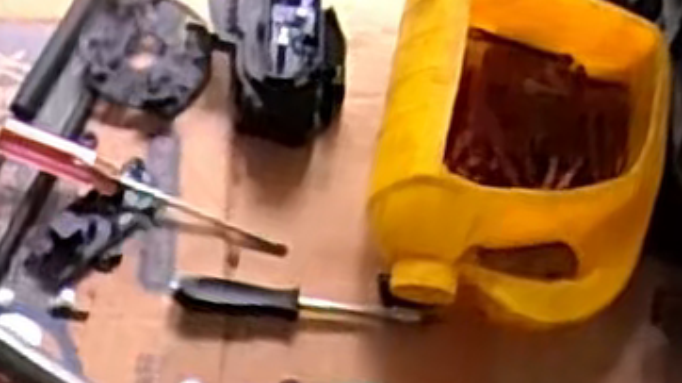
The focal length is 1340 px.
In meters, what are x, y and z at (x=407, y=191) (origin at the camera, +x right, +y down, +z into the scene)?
(0.040, 0.000, 0.805)

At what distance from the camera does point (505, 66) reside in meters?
0.933

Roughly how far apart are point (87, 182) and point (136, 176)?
0.106 ft

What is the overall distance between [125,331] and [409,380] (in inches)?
7.13

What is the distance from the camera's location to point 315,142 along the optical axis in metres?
0.912

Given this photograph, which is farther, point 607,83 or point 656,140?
point 607,83

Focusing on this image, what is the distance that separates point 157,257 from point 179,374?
0.259 feet

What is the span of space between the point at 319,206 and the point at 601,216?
18.4 centimetres

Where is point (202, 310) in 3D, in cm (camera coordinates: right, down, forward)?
(-8.8, 7.5, 84.8)

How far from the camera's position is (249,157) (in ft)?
2.964

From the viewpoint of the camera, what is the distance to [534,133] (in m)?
0.922

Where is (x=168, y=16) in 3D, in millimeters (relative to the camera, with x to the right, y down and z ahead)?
(-121, -123, 931)

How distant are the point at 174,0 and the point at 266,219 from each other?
0.574ft

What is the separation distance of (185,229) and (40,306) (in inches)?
4.12

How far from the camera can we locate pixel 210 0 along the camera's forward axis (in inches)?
35.90

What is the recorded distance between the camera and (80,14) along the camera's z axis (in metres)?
0.938

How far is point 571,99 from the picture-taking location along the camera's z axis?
0.941m

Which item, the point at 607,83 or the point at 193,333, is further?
the point at 607,83

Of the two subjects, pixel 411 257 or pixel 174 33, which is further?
pixel 174 33

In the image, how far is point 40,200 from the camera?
2.877 feet

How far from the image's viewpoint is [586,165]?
0.920 metres
